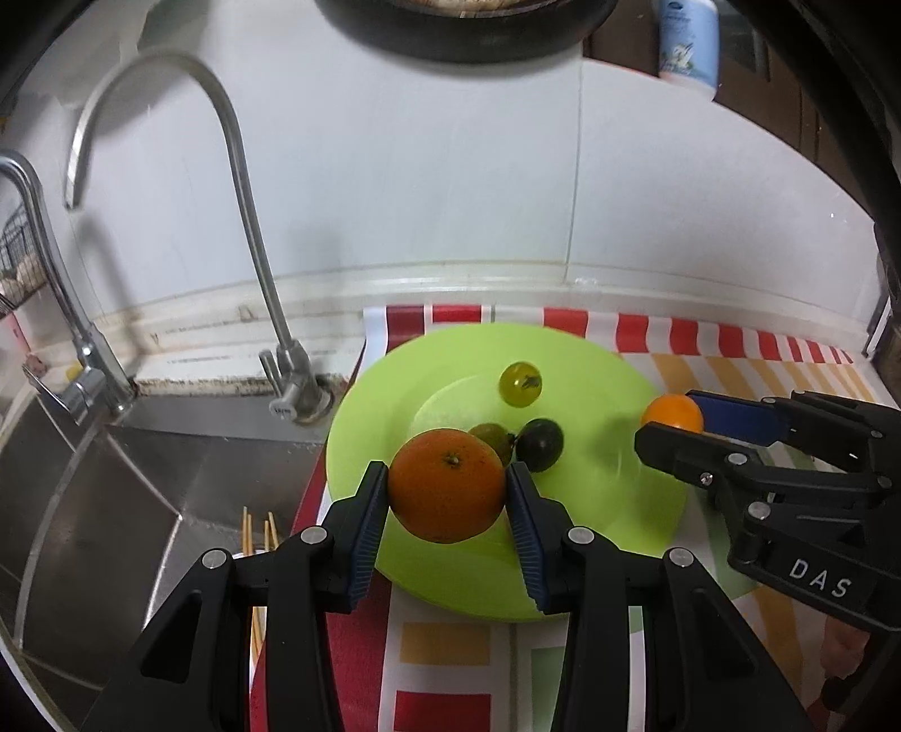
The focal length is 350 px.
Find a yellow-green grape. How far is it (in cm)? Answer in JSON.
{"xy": [520, 384], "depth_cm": 21.8}
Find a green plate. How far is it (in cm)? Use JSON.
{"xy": [619, 507], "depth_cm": 16.5}
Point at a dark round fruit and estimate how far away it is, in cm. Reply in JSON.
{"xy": [539, 443], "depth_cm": 18.1}
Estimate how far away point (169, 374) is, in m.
0.293
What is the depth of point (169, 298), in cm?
29.7
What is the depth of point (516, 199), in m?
0.245
